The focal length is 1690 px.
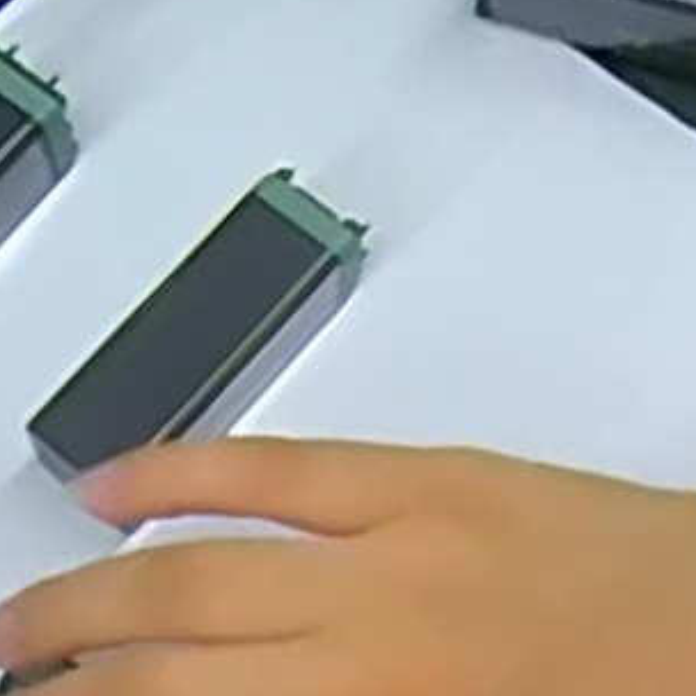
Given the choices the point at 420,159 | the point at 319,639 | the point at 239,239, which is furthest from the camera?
the point at 420,159

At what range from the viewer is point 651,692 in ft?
0.880

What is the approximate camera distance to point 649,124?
380 mm

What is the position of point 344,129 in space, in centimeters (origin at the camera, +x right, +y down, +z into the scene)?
(-0.1, -5.0, 39.2)

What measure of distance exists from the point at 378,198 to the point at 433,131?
19 millimetres

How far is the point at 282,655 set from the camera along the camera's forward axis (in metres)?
0.266

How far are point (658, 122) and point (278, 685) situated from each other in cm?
17.2

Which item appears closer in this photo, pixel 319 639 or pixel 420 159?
pixel 319 639

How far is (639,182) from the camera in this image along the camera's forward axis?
14.91 inches

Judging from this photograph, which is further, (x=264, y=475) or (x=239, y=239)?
(x=239, y=239)

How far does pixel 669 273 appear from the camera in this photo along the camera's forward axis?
37.5 cm

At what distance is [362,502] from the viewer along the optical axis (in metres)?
0.278

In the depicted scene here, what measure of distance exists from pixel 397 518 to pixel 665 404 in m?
0.120

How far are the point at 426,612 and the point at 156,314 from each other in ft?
0.338

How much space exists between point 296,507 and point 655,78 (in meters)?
0.158

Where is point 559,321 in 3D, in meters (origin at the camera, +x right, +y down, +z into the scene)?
(0.047, -0.006, 0.382)

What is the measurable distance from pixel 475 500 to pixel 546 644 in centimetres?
2.8

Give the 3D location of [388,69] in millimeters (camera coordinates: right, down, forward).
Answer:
(9, -63, 392)

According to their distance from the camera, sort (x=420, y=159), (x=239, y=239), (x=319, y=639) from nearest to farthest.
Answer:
(x=319, y=639), (x=239, y=239), (x=420, y=159)

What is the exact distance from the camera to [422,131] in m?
0.390

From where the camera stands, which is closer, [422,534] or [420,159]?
[422,534]

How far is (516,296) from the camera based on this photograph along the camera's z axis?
38.4 centimetres

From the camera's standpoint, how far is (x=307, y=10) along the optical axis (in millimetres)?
398
